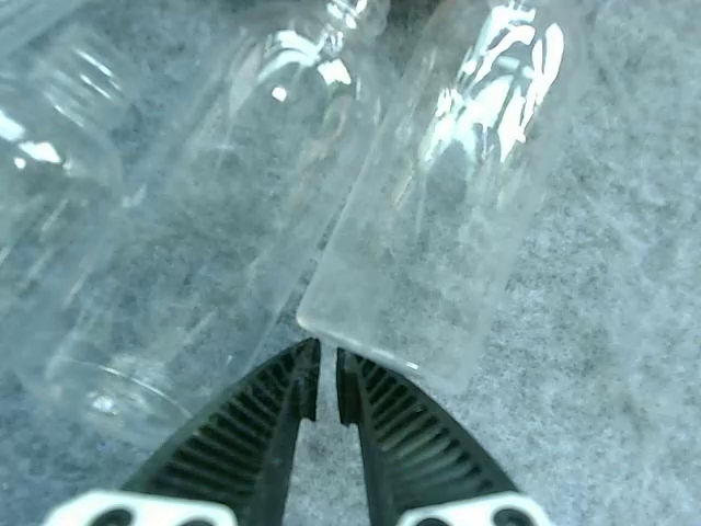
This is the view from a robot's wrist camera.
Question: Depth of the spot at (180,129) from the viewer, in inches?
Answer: 5.0 inches

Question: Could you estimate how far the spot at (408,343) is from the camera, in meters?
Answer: 0.135 meters

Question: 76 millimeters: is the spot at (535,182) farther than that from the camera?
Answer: yes

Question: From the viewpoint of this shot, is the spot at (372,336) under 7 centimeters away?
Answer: no

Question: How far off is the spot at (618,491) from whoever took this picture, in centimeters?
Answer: 14.3 centimeters

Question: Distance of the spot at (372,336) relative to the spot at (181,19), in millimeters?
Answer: 98 millimeters

